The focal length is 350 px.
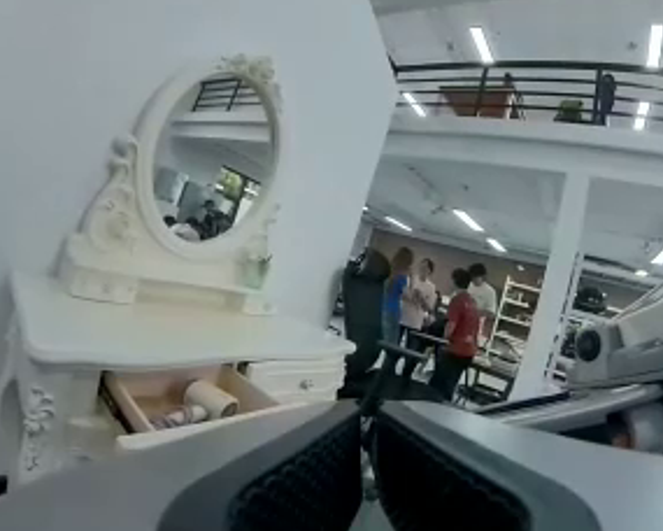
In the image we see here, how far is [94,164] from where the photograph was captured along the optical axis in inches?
32.81

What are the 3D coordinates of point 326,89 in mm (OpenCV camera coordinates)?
(-33, -714, 1331)

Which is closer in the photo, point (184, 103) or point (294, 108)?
point (184, 103)

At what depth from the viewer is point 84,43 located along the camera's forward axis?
708mm

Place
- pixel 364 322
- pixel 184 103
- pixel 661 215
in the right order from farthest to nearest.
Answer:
pixel 661 215
pixel 364 322
pixel 184 103

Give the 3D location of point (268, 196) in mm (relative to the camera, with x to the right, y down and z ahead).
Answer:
(-229, -244, 1253)

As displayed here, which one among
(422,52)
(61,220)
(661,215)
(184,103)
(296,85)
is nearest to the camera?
(61,220)

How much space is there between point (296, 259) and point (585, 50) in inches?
208.87

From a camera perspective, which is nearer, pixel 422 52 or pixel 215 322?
pixel 215 322

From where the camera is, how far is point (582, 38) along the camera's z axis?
352.2cm

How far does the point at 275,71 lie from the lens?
112.0 centimetres

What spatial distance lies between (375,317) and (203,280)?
1.023 metres

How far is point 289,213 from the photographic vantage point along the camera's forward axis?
136.2 cm

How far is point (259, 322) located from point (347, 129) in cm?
91.6

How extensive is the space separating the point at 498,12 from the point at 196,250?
5.172 metres

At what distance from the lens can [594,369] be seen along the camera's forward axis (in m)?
0.150

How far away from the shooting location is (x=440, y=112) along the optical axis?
3574mm

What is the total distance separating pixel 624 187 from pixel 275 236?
9.838 feet

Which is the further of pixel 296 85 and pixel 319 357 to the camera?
pixel 296 85

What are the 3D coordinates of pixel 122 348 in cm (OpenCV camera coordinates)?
(-40.0, 16.1, 63.5)

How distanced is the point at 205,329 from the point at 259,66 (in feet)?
2.697

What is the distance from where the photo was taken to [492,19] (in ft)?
13.055

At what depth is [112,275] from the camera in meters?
0.814
